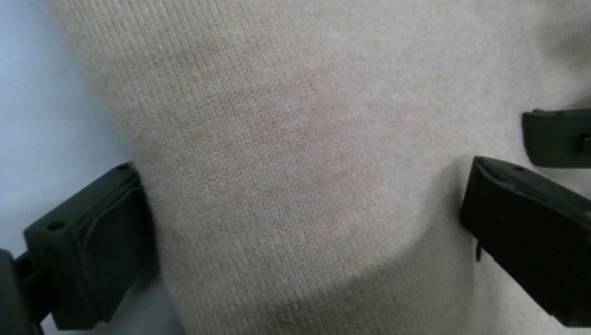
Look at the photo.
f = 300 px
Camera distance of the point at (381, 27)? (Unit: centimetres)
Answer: Approx. 8.7 centimetres
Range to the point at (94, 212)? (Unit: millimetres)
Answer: Approx. 62 millimetres
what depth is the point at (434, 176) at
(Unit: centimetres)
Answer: Approx. 8.0 centimetres
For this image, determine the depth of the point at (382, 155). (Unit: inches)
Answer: Approx. 3.0 inches
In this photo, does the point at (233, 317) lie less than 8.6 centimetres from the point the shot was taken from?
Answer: Yes
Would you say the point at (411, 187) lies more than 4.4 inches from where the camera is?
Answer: No
